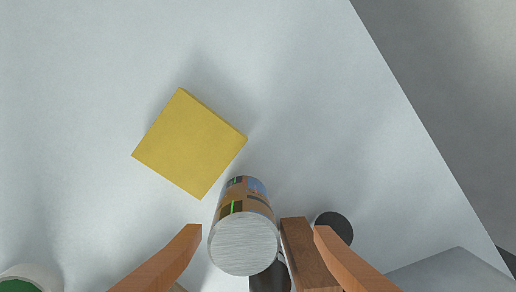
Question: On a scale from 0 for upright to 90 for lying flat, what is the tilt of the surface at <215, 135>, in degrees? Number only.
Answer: 90

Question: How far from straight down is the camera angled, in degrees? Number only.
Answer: 12

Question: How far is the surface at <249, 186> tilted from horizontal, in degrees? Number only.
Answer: 90

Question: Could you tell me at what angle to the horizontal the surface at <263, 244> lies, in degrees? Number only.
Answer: 0

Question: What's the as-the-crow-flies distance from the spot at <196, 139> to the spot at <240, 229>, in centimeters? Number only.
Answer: 12.5

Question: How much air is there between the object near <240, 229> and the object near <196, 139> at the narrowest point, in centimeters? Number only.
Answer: 1.6

